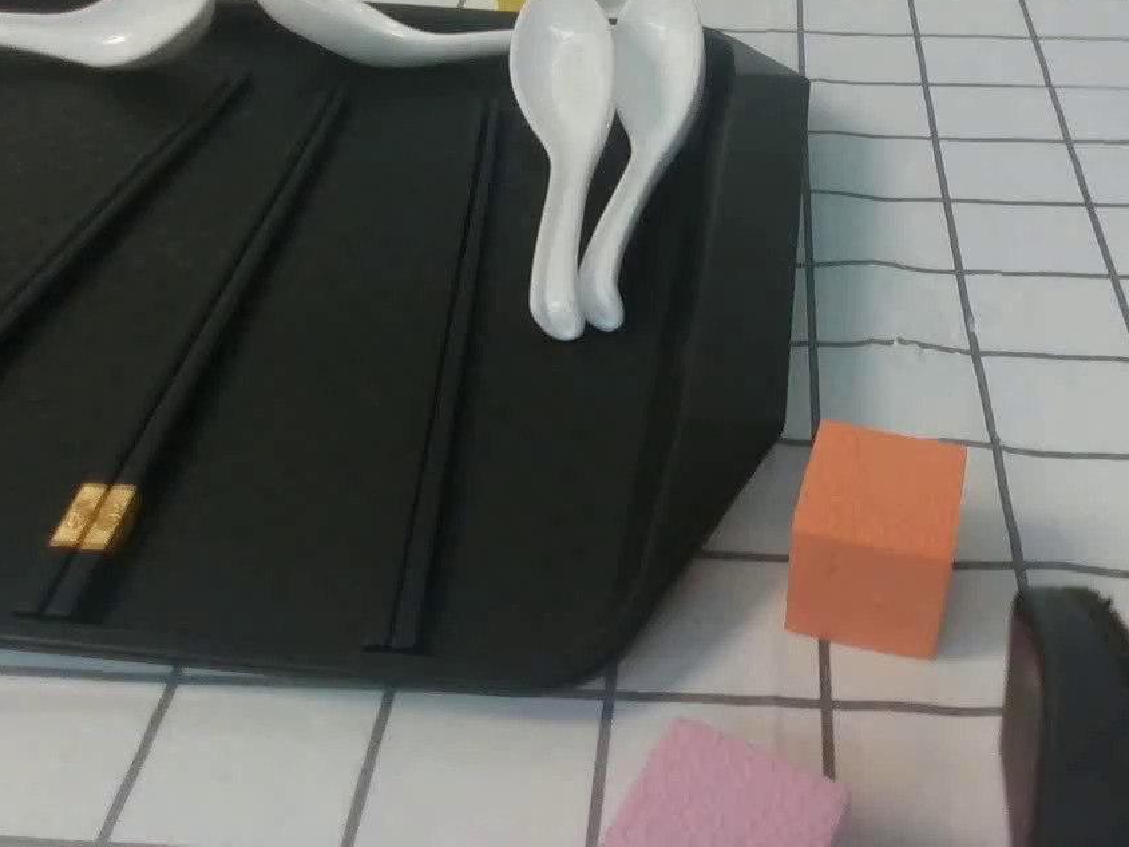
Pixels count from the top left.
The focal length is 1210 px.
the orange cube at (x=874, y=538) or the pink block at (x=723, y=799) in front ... the pink block
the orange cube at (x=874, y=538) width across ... 4 centimeters
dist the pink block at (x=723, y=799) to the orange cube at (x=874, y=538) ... 7 centimeters
